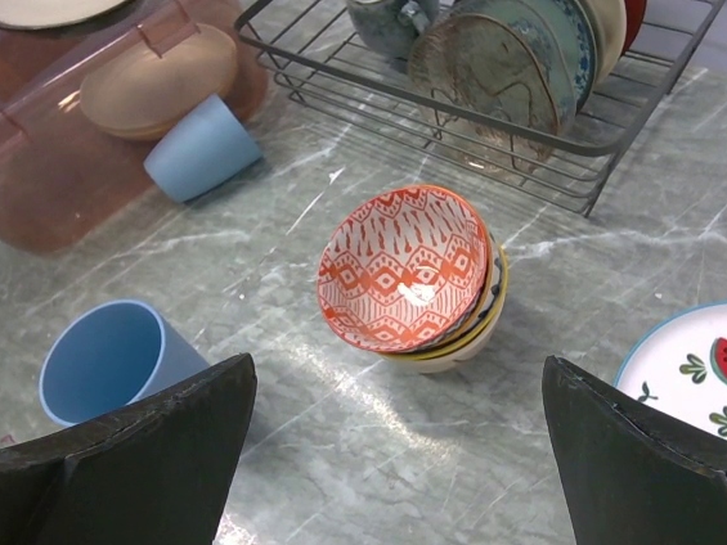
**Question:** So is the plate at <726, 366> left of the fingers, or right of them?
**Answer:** right

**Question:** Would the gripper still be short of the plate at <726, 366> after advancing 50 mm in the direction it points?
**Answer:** Yes

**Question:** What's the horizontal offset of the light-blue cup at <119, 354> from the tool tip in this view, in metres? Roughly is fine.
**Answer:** left 0.21

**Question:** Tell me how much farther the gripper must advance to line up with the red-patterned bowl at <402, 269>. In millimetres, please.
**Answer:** 180

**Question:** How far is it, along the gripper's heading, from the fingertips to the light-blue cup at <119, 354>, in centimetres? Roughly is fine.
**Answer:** 12

